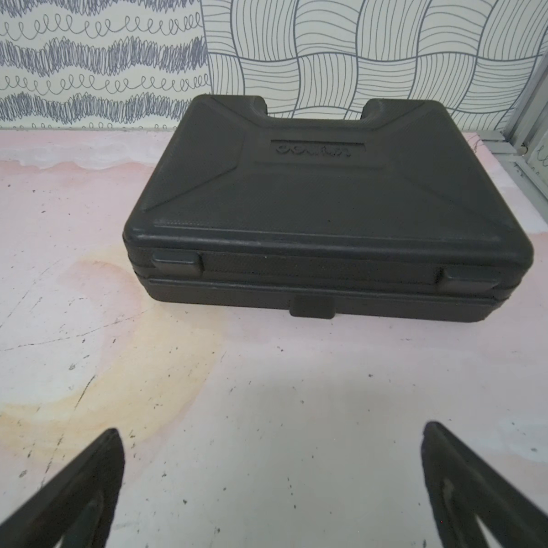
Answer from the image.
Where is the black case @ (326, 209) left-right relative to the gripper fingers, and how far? 3.3 cm to the right.
